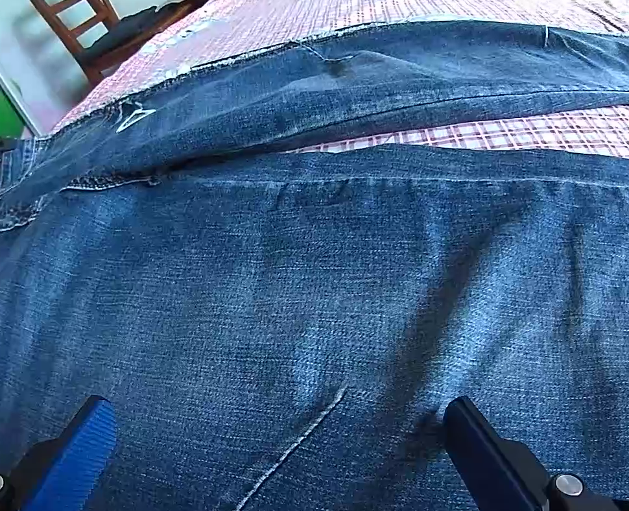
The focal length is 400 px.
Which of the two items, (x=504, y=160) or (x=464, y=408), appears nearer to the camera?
(x=464, y=408)

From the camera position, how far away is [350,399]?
0.123 metres

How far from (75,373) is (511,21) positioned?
476 mm

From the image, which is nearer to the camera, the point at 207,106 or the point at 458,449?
the point at 458,449

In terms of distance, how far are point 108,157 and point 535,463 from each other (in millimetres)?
311

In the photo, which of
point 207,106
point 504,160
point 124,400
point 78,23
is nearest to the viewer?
point 124,400

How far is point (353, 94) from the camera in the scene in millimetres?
224

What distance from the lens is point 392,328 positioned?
138 mm

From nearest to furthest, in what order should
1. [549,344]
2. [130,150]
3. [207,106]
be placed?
[549,344], [130,150], [207,106]

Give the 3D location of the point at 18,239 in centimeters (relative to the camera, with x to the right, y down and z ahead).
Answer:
(-20.4, -1.6, 22.2)

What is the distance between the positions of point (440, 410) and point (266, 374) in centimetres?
6.2

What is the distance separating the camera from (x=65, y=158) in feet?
1.022

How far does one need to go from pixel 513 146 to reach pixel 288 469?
7.32 inches

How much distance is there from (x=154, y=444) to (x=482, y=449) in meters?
0.113

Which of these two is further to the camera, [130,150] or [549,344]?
[130,150]

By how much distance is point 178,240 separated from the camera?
199 mm

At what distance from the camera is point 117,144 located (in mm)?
282

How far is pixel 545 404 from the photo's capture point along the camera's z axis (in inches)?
4.17

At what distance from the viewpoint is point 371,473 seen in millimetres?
105

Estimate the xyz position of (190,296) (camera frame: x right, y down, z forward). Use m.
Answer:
(-0.055, 0.018, 0.172)

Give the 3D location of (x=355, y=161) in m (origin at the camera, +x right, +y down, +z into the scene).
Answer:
(0.021, -0.048, 0.203)

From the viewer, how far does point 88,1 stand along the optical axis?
1.201 m

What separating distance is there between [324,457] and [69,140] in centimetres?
41.5
